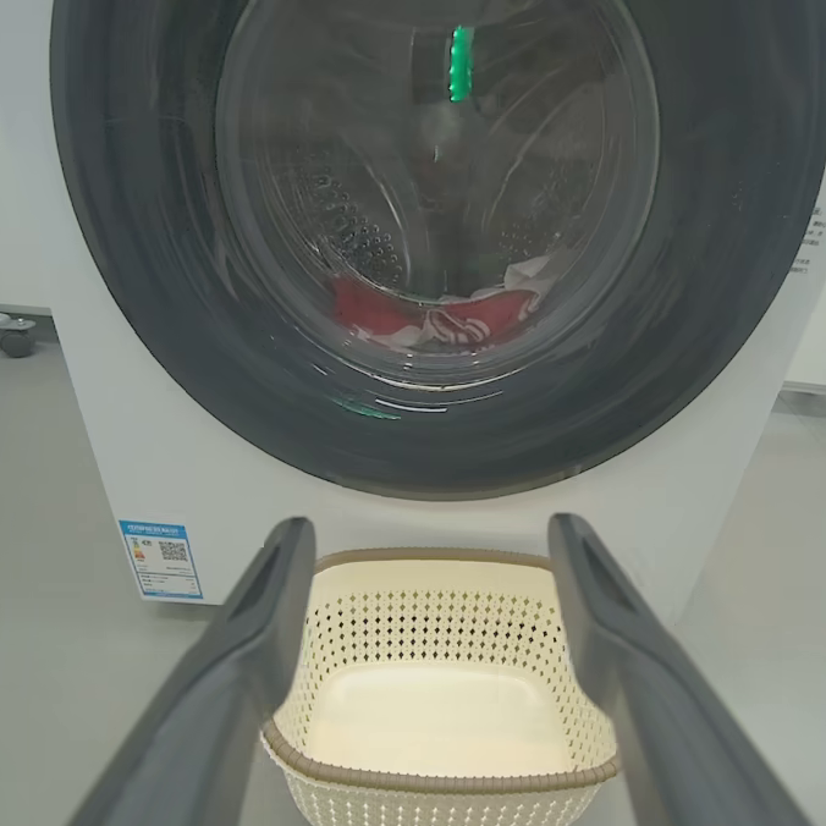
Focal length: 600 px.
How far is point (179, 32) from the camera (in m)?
0.328
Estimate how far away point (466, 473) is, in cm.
46.8
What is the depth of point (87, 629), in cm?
53.1
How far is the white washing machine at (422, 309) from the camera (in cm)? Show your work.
Physical size ≈ 53.8 cm
Edge pixels: (51, 309), (810, 309)
Size in the image = 810 - 51 = 759 px
Depth = focal length · physical size / size in the image = 600 · 53.8 / 759 = 42.5 cm
